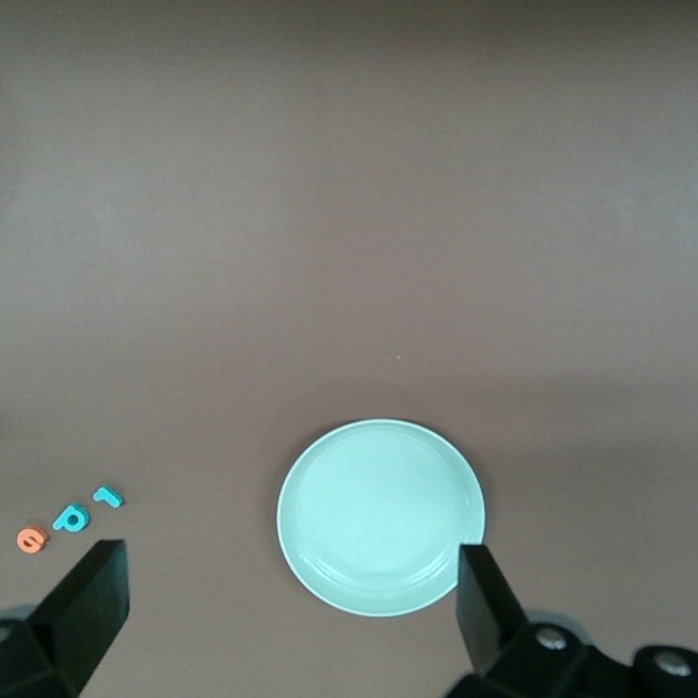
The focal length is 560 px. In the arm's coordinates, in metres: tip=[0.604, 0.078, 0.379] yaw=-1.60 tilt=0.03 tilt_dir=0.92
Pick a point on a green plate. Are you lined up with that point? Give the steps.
Green plate: pixel (381, 500)
Spot straight below the gripper: (331, 375)
Error right in the picture ≈ 0.048 m
Error up in the picture ≈ -0.127 m
Picture right, in the arm's axes = (cos(yaw), sin(yaw)) = (cos(-1.60), sin(-1.60)) = (-0.029, -1.000)
Picture up, in the arm's axes = (-sin(yaw), cos(yaw)) = (1.000, -0.029)
Move = error right × picture right + error up × picture up = 0.048 × (-0.029, -1.000) + (-0.127) × (1.000, -0.029) = (-0.128, -0.044) m
Goal = tip + move = (0.604, 0.078) + (-0.128, -0.044) = (0.476, 0.034) m
Length of the move = √((-0.128)² + (-0.044)²) = 0.135 m
Lined up (within 0.02 m)? 0.135 ≥ 0.02, so no
